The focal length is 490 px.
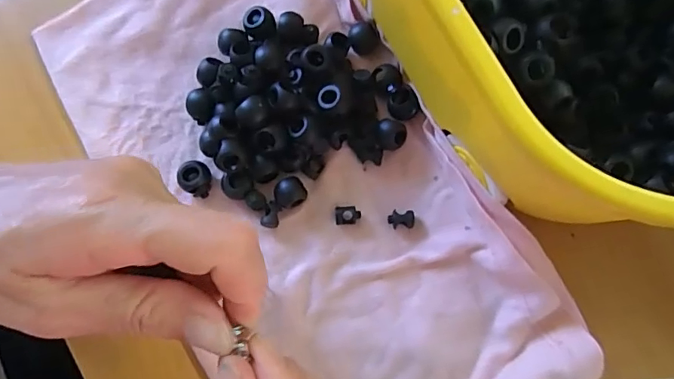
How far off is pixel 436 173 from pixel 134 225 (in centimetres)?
14.5

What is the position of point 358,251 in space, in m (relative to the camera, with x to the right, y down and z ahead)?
(0.010, 0.030, 0.237)

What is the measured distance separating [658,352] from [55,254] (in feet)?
0.833

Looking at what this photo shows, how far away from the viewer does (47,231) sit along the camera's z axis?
145 mm

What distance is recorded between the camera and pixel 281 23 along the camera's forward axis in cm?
24.1

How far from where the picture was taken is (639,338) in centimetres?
23.1

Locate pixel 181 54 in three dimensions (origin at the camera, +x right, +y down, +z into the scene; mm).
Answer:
(-81, -70, 255)

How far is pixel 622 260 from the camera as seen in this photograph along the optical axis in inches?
9.50

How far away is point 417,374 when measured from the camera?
222 mm

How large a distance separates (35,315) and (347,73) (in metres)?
0.163

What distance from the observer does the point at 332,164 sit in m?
0.243

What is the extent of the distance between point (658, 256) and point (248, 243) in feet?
0.676

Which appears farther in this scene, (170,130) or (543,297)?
(170,130)

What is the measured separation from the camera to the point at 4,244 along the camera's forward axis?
147 mm

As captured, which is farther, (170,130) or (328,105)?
(170,130)

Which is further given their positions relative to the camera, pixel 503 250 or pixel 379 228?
pixel 379 228

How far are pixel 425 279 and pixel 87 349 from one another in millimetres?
157

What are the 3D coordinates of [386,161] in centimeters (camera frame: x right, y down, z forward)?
(2.5, -1.4, 24.6)

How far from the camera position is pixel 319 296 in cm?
23.3

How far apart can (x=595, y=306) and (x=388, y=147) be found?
126 millimetres

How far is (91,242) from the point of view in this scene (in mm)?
145
